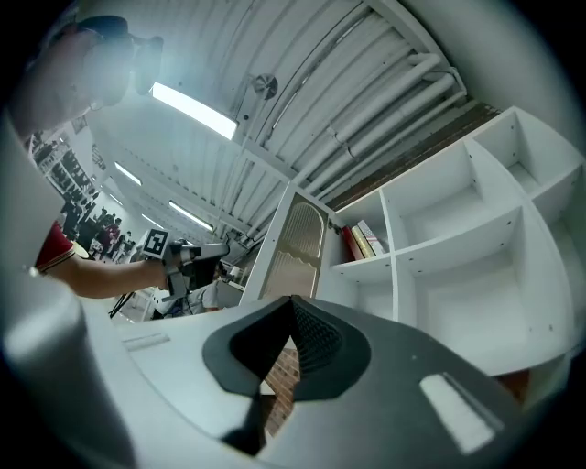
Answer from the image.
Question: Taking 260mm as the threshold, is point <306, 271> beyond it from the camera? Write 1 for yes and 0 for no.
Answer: 1

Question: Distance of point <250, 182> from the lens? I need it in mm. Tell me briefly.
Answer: The distance between the lens and point <250, 182> is 2109mm.

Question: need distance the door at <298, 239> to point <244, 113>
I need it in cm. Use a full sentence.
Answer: The distance separating the door at <298, 239> and point <244, 113> is roughly 158.0cm.

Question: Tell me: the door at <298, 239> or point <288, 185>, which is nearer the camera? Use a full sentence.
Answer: From the camera's viewpoint, the closer of the door at <298, 239> and point <288, 185> is the door at <298, 239>.

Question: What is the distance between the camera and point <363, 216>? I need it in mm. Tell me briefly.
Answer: Along the camera's viewing axis, point <363, 216> is 696mm out.

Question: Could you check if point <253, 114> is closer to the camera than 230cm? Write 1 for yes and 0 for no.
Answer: 1

